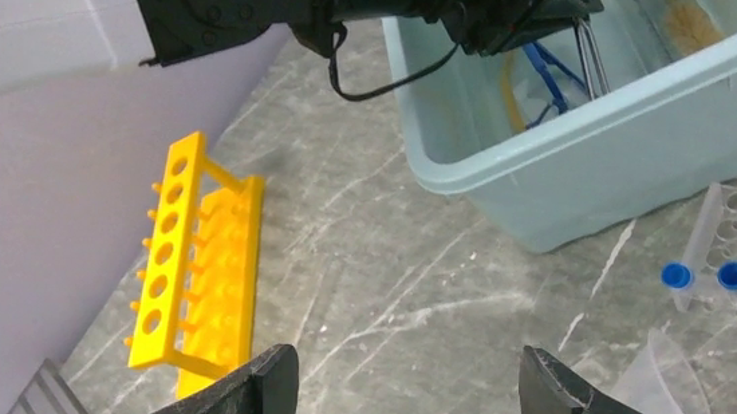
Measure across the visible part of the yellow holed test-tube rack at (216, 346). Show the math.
Real span ≈ 9.6 cm
Edge pixels: (149, 258), (254, 277)
Span in the image = √((254 − 149)² + (277 − 258)²) = 107 px
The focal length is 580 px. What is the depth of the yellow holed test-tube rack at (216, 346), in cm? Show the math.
Distance = focal length × real span ÷ span in the image = 580 × 9.6 ÷ 107 = 52.0 cm
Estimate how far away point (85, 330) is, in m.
0.676
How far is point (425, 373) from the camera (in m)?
0.435
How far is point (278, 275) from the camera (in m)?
0.550
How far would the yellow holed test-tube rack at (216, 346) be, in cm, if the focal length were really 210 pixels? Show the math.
Distance = focal length × real span ÷ span in the image = 210 × 9.6 ÷ 107 = 18.8 cm
